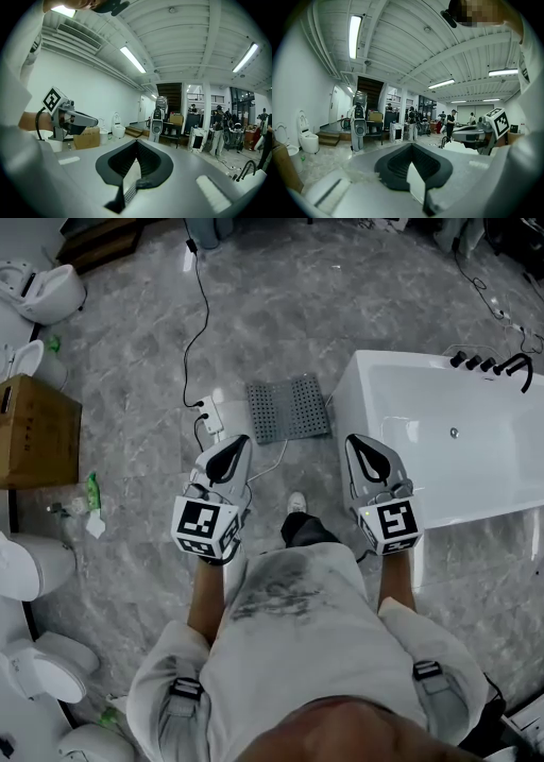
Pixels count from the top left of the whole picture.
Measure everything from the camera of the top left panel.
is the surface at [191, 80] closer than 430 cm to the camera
Yes.
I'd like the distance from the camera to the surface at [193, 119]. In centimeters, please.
Around 208.2 cm.
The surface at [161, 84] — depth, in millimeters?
Around 3157 mm.
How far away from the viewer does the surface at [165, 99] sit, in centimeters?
Around 279.9 cm.
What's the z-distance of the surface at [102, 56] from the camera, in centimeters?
Around 162.9 cm.
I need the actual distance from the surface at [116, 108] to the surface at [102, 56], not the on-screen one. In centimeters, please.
Around 212.4 cm.
